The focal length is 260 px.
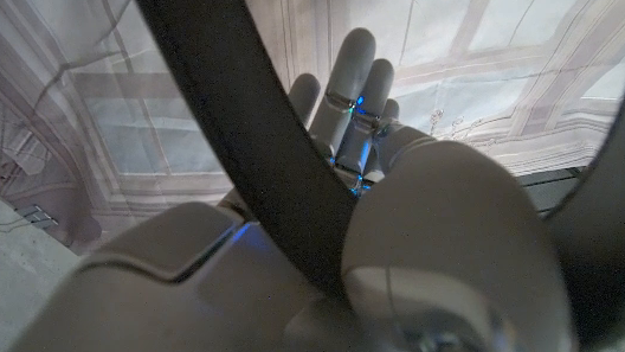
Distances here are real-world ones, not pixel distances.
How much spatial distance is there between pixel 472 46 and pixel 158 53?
428 millimetres

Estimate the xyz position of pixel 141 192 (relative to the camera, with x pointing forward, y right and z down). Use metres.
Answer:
(0.453, -0.277, 0.026)

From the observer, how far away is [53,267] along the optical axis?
718 mm

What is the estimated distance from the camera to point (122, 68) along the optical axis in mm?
358

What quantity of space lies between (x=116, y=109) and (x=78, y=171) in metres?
0.147

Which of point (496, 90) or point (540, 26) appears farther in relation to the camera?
point (496, 90)

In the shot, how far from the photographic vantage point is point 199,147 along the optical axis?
0.403m

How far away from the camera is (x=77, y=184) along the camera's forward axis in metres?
0.468

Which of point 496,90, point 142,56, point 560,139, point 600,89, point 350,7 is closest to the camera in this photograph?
point 350,7

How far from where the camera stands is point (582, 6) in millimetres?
364

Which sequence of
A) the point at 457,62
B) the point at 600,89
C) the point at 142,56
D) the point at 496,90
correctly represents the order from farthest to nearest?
the point at 600,89 > the point at 496,90 > the point at 457,62 > the point at 142,56

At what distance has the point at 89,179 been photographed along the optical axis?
0.457m

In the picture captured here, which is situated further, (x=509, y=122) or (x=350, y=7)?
(x=509, y=122)

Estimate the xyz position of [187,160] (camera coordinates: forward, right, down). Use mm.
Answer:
(416, -187, -21)

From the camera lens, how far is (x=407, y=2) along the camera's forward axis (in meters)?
0.305

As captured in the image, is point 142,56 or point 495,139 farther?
point 495,139

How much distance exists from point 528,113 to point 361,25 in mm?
438

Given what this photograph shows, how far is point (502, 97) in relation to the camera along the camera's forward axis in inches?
18.04

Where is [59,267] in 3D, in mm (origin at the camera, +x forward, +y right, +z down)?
(738, -657, 222)

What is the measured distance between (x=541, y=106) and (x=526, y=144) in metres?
0.089

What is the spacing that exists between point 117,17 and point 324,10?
240 mm

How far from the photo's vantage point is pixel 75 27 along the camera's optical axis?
33.8cm

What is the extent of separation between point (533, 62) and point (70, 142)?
746mm
